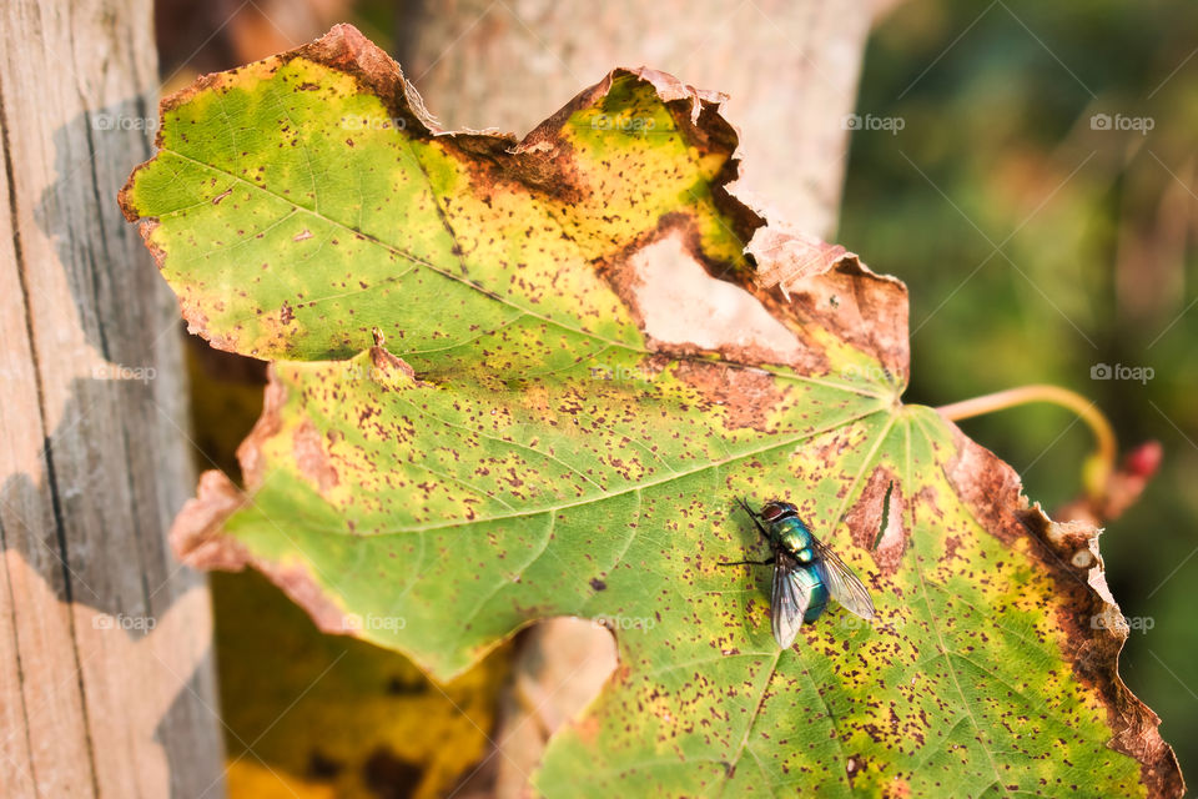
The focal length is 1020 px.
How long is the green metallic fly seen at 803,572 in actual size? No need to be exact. 1 cm
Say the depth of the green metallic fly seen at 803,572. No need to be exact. 6 cm
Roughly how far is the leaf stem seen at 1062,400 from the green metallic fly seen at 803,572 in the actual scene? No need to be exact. 4 cm
